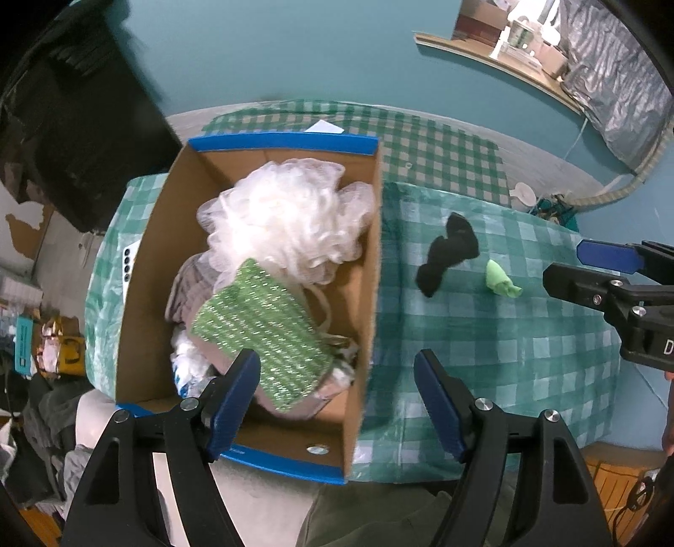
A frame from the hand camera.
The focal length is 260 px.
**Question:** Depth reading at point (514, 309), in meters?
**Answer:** about 0.287 meters

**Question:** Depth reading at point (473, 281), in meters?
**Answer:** about 0.299 meters

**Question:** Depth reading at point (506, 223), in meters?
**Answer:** about 0.318 meters

